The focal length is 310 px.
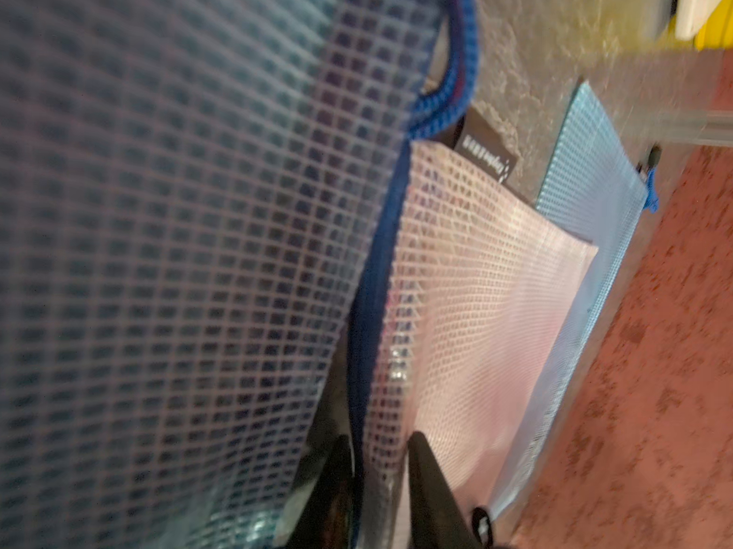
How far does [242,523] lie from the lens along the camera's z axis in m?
0.075

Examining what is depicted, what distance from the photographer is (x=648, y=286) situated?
51.7cm

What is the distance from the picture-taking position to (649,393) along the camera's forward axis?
496mm

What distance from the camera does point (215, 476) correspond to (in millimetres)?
66

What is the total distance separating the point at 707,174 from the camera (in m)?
0.492

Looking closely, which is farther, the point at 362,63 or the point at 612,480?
the point at 612,480

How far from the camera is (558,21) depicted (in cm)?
9.8

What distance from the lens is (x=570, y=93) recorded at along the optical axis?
12.2 centimetres

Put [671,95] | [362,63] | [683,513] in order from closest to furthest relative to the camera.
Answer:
[362,63]
[671,95]
[683,513]

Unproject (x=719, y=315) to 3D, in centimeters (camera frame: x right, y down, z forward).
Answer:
(54.4, 5.8, 45.8)

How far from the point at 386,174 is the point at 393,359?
0.134 feet

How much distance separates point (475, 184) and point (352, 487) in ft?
0.278

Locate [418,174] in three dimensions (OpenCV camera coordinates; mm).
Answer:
(12, -21, 70)

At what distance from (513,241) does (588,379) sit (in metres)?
0.577

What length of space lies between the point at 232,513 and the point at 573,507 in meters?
0.691

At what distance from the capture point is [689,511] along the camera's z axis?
446 mm

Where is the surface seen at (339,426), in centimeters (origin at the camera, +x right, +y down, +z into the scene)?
(-0.7, 4.0, 8.9)

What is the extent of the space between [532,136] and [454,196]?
0.055 meters

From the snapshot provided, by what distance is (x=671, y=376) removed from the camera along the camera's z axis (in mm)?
481

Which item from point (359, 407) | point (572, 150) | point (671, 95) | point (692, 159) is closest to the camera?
point (359, 407)

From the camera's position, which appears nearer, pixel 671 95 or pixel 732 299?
pixel 671 95

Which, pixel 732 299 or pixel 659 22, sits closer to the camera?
pixel 659 22

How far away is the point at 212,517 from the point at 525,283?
0.145m
